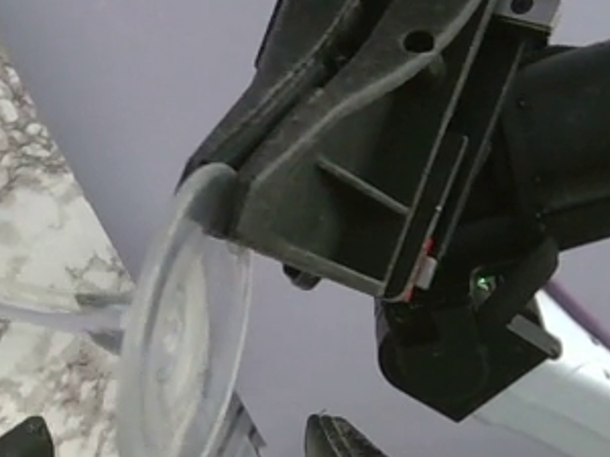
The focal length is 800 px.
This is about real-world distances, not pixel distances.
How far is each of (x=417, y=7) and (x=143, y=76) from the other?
56.5 cm

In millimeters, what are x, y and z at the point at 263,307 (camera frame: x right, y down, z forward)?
(-43, 81, 807)

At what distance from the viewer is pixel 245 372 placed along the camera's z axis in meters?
0.837

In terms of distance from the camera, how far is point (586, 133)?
11.66 inches

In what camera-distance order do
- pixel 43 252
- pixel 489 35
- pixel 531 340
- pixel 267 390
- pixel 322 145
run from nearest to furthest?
1. pixel 322 145
2. pixel 489 35
3. pixel 531 340
4. pixel 43 252
5. pixel 267 390

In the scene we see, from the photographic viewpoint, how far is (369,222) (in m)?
0.220

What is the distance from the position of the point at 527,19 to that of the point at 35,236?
0.500 meters

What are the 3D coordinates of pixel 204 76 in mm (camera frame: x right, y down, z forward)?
(-92, -136, 737)

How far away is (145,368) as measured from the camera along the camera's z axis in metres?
0.139

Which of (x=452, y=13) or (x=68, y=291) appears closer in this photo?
(x=452, y=13)

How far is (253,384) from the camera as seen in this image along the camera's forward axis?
0.839 metres

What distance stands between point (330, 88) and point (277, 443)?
72.3 cm

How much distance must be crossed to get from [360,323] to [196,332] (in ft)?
2.100

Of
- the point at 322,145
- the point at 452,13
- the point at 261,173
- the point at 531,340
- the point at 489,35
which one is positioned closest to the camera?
the point at 261,173

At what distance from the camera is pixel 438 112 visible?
22.5 centimetres

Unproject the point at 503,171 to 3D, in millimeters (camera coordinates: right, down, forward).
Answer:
(72, -20, 307)

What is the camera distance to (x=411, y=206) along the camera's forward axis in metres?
0.220

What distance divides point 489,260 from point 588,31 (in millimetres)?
408

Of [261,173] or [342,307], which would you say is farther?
[342,307]

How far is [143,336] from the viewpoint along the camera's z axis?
0.135 meters

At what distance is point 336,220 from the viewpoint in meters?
0.211

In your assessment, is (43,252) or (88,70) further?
(88,70)

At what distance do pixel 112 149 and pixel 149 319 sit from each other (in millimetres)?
661
